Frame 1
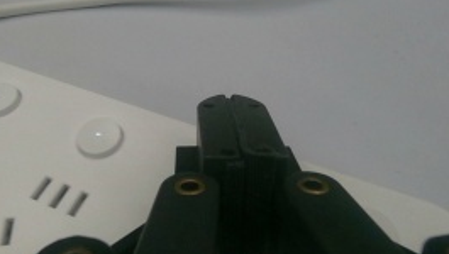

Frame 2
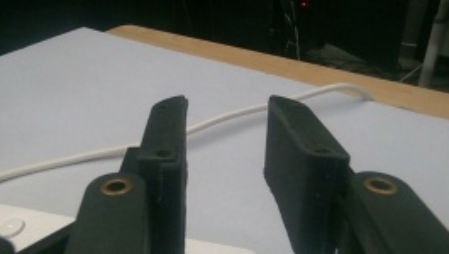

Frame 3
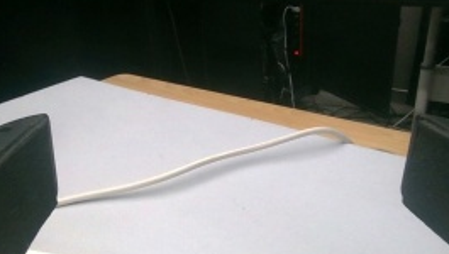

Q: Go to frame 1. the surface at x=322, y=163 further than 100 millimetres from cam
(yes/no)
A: yes
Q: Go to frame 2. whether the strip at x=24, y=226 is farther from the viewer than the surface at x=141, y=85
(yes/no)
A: no
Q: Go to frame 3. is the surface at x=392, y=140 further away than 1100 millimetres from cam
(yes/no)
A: no
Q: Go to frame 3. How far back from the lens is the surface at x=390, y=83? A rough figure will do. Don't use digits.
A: one thousand eight hundred sixty-four millimetres
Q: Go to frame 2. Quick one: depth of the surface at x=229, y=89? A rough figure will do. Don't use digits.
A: four hundred forty-two millimetres
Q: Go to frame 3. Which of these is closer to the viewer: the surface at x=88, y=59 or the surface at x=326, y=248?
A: the surface at x=326, y=248
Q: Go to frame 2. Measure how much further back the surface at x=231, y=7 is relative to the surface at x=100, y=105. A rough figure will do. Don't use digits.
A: one thousand one hundred ninety-seven millimetres
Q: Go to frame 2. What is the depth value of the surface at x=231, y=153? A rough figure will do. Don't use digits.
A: three hundred thirty-nine millimetres
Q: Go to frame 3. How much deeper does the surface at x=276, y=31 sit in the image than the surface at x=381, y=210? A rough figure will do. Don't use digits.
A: one thousand seven hundred fifty-eight millimetres
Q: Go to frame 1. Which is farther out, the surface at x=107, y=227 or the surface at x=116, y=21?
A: the surface at x=116, y=21
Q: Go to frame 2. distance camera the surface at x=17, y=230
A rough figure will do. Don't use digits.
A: two hundred eighteen millimetres
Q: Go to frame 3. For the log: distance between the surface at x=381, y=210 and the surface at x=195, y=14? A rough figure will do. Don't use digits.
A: one thousand three hundred eighty-one millimetres
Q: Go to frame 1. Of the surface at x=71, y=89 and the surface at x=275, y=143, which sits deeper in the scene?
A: the surface at x=71, y=89
